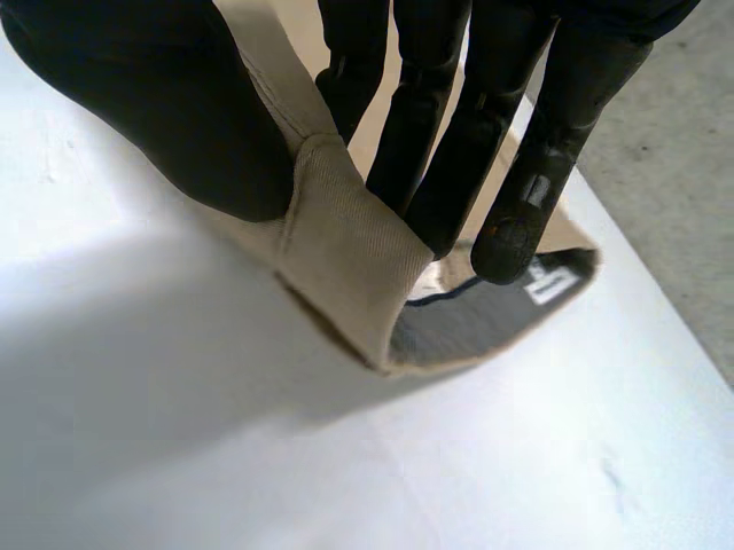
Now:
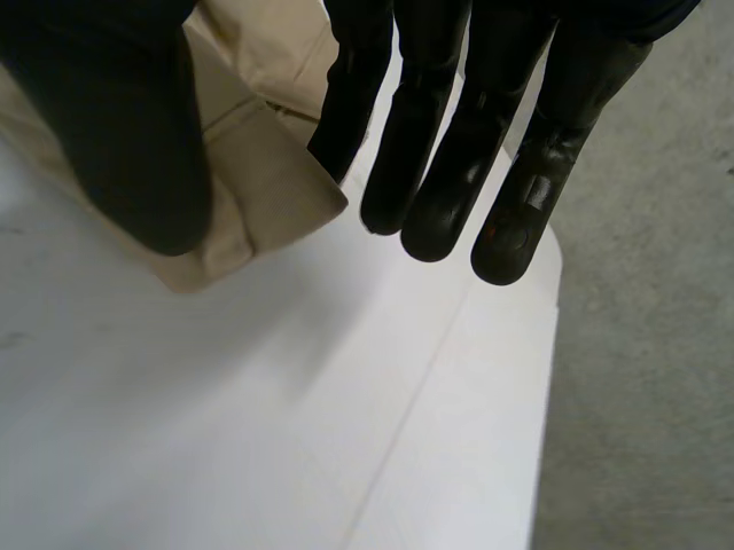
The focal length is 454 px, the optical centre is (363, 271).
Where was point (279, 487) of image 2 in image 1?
out of view
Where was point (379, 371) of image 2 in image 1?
out of view
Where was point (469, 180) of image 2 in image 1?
moved
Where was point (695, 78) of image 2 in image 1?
out of view
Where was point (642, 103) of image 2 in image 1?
out of view
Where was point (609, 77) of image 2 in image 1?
on the gripper
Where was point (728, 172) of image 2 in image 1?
out of view
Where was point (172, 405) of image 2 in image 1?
out of view
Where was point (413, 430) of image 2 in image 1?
out of view
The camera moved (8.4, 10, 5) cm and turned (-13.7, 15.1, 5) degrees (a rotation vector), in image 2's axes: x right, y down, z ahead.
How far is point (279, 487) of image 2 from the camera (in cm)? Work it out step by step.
Match in image 1: out of view, so can't triangulate
Depth by eye ≈ 17.2 cm
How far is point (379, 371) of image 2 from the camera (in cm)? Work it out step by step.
Match in image 1: out of view, so can't triangulate
Depth by eye ≈ 23.6 cm
